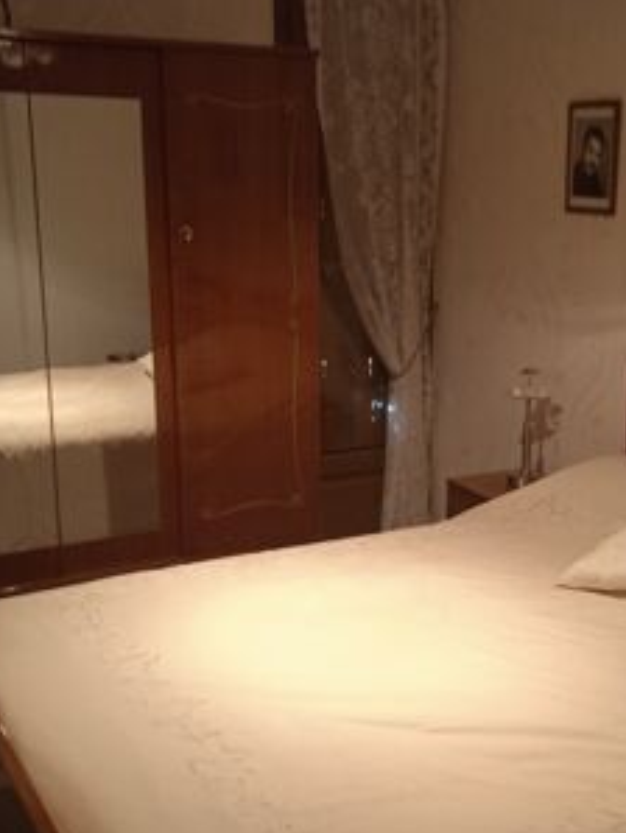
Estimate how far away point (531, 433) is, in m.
3.541
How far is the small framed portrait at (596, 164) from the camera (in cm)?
335.1
